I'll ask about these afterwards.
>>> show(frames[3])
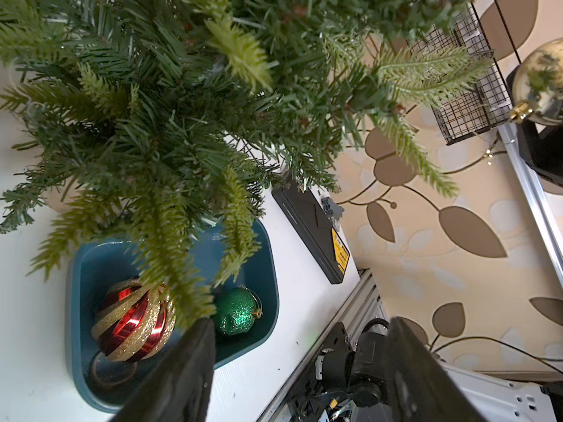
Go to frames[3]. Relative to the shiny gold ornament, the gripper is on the left.
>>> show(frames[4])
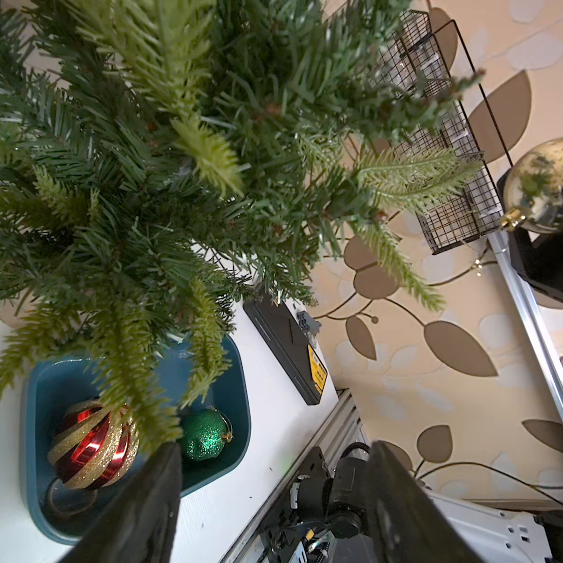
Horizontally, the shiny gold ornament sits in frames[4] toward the right.
